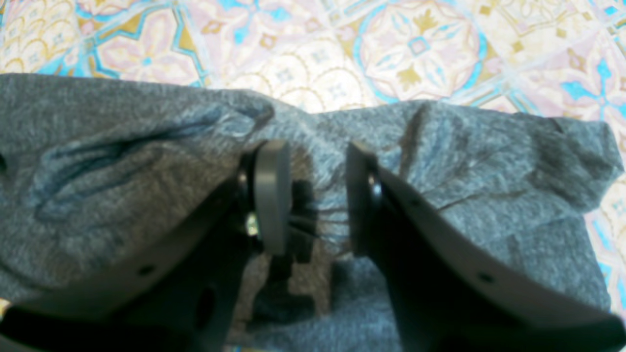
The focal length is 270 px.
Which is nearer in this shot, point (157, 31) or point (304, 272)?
point (304, 272)

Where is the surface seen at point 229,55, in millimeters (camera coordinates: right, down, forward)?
(-59, -86, 189)

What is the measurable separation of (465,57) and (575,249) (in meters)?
0.13

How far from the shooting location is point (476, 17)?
0.18 meters

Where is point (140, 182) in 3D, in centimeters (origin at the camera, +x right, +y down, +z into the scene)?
(-9.0, 0.3, 13.9)

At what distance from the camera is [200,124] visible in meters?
0.15

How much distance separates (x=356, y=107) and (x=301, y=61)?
0.165 ft

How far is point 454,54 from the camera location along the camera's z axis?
0.583 feet

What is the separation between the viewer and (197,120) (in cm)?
14.4

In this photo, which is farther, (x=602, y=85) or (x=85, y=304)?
(x=602, y=85)

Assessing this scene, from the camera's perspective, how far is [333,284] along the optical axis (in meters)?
0.13

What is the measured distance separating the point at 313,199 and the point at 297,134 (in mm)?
36

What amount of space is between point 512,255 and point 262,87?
183 mm

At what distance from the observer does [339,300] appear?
0.12 meters

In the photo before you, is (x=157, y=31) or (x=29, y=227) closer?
(x=29, y=227)

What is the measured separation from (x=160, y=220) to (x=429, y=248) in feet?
0.42

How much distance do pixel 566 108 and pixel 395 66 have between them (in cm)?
10.9

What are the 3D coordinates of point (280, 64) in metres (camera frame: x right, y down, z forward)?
(-0.022, -0.077, 0.185)

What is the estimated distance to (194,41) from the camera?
0.19 m

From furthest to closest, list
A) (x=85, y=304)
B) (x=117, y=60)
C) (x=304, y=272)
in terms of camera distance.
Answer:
(x=117, y=60)
(x=304, y=272)
(x=85, y=304)

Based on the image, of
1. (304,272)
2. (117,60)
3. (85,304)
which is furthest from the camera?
(117,60)

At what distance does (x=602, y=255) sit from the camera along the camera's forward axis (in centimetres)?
15.0

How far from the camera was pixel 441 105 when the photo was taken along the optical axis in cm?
15.8
